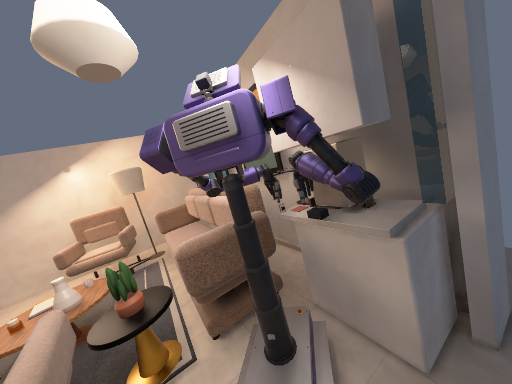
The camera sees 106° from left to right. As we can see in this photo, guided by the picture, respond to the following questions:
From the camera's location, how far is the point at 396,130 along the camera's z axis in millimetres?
1434

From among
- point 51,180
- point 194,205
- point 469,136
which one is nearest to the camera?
point 469,136

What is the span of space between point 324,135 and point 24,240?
593.2 cm

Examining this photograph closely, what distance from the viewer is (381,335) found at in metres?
1.280

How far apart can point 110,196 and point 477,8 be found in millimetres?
5958

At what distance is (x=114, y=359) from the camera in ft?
5.900

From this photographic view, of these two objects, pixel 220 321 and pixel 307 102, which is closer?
pixel 307 102

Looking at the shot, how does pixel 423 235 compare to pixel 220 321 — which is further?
pixel 220 321

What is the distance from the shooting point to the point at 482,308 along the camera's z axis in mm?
1116

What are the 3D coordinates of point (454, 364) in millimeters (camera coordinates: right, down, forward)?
(1145, 995, 1116)

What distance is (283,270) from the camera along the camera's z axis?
2.478 m

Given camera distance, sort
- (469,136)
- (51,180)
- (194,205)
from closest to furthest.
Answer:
1. (469,136)
2. (194,205)
3. (51,180)

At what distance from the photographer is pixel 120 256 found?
3505 mm

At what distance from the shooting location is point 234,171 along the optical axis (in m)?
3.956

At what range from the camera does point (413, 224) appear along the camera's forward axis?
1.082 meters

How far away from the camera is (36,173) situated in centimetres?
401.0

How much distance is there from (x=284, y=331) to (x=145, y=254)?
15.085 ft

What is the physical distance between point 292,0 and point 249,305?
9.451 feet

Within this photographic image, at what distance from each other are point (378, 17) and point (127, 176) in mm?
4342

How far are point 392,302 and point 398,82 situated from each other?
1.434 meters

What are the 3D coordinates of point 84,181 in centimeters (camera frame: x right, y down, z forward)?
(-389.5, -23.8, 439.4)

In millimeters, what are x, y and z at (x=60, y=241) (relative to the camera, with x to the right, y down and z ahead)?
(-4228, 1071, 4185)

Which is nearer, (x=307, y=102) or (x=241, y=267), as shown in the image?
(x=307, y=102)
